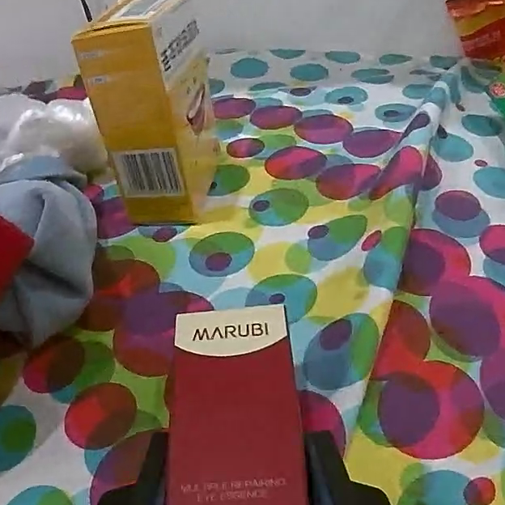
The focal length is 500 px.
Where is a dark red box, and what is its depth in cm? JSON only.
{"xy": [237, 471], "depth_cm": 9.6}
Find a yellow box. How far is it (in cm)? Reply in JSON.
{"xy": [142, 61], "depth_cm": 14.6}
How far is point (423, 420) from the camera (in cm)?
13.2
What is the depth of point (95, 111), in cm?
16.3
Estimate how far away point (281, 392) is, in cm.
10.7
